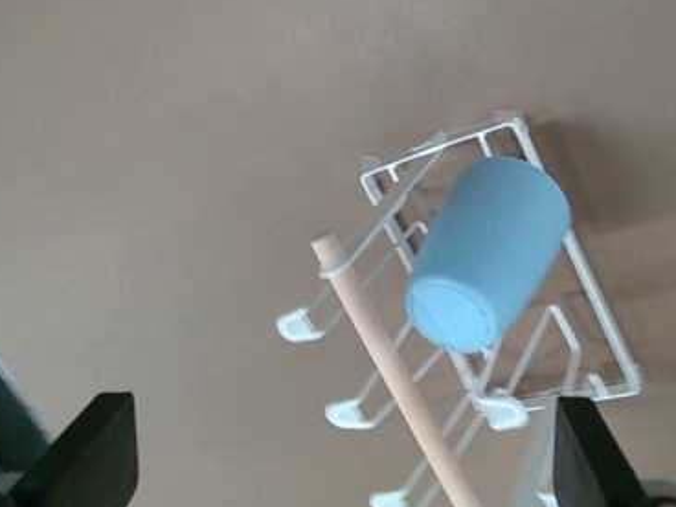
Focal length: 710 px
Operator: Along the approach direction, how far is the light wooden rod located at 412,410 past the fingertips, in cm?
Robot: 21.9 cm.
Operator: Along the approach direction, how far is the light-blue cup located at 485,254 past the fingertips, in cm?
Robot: 21.2 cm.
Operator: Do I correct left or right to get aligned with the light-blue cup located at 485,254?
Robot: Right.
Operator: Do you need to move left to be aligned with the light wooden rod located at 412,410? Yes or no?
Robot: No.
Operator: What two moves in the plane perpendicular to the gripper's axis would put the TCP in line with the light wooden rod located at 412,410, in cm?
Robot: Right: 2.2 cm and down: 9.0 cm.
